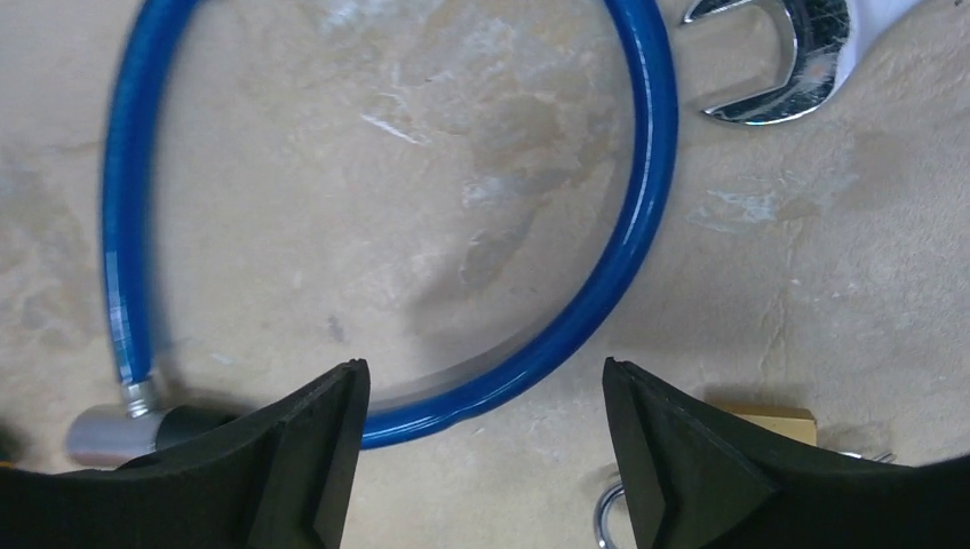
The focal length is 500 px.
Q1. Moving forward 3 centimetres along where it's aimed, does the hand stay short of the silver wrench?
[A] No [B] Yes
A1. B

Q2. If I wanted my jaws lined up with the silver wrench, how far would I slide sideways?
[A] right: 8.7 centimetres [B] left: 8.7 centimetres
A2. A

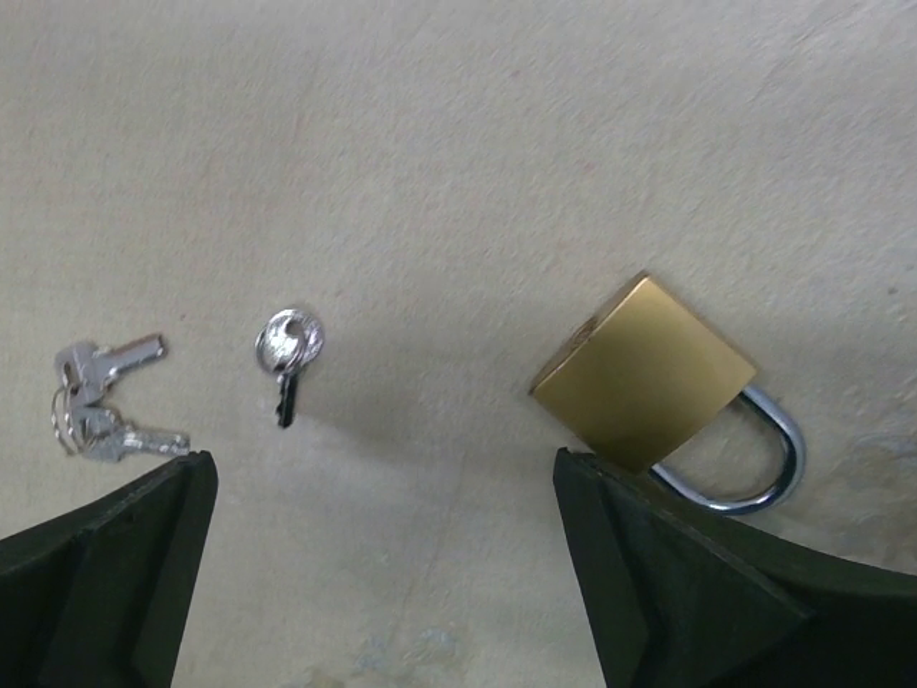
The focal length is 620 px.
Q3. Moving forward 9 centimetres along where it's aimed, does the hand stay short of the key at (90, 366)?
[A] Yes [B] No
A3. B

Q4. If I wanted my jaws lined up with the key at (90, 366), how far would I slide sideways?
[A] left: 9.1 centimetres [B] right: 9.1 centimetres
A4. A

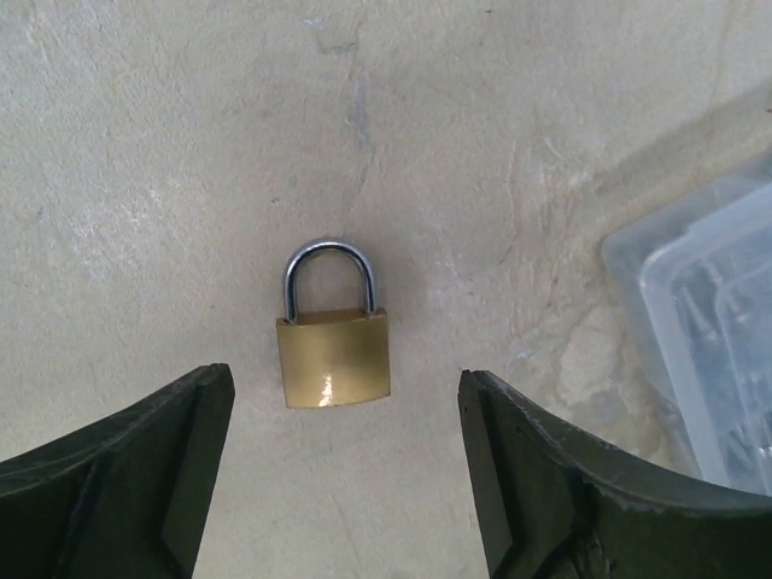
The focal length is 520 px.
Q5. Moving forward 0.9 centimetres along where it's aimed, does the hand stay short of the brass padlock?
[A] Yes [B] No
A5. A

Q6. If I wanted my jaws lined up with the brass padlock, how far would I slide sideways?
A6. left: 0.5 centimetres

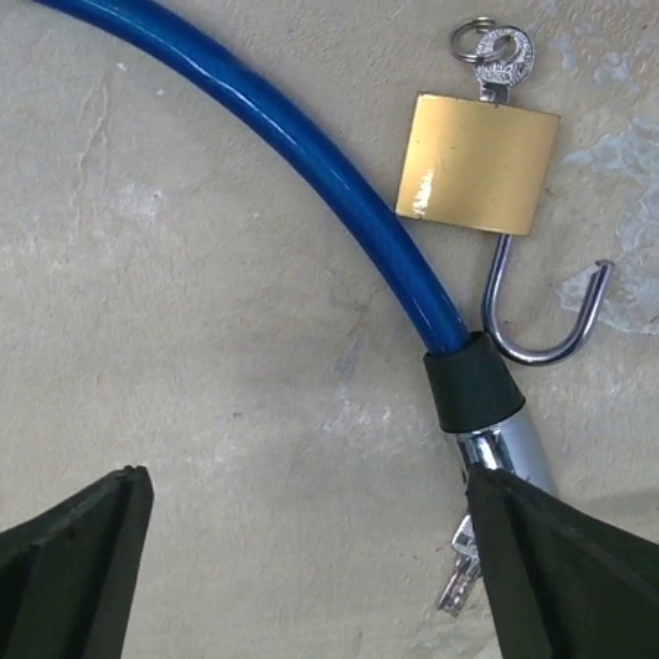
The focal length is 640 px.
Q7. Moving forward 4 centimetres along where it's aimed, does the hand stay short of the little brass padlock at (483, 143)?
[A] No [B] Yes
A7. B

Q8. If I wanted my jaws lined up with the little brass padlock at (483, 143), how far would I slide sideways?
[A] right: 4.3 centimetres [B] left: 4.3 centimetres
A8. A

